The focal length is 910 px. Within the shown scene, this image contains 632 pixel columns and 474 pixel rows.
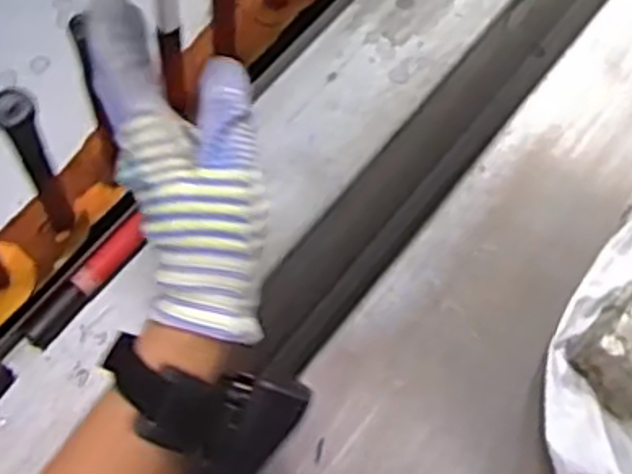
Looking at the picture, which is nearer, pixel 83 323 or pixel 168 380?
pixel 168 380

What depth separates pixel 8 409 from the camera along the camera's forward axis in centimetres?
53.5

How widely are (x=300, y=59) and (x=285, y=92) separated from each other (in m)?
0.03

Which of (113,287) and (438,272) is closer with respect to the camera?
(113,287)

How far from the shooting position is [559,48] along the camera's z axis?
88.2 centimetres

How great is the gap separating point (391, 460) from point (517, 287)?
0.18 meters

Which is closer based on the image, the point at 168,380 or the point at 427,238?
the point at 168,380

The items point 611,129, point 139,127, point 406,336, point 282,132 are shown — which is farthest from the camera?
point 611,129

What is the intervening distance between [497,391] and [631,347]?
0.349 ft

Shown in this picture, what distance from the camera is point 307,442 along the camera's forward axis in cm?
71.8

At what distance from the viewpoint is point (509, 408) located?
0.74 m

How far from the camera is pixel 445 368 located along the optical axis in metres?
0.75

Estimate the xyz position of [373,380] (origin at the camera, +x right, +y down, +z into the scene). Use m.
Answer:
(0.045, 0.114, 0.740)

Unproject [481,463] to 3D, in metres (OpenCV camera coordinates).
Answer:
(0.126, 0.174, 0.725)

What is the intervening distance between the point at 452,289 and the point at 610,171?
188 mm

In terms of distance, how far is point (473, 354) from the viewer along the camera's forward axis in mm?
756

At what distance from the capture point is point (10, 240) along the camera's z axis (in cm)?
54.9

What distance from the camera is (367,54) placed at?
0.65m

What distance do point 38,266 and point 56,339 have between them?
47 millimetres

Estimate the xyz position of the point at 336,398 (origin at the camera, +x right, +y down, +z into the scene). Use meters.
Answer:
(0.015, 0.128, 0.733)

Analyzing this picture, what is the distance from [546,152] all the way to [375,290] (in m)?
0.21

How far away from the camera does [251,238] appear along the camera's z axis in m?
0.42

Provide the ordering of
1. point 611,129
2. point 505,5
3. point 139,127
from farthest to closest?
1. point 611,129
2. point 505,5
3. point 139,127
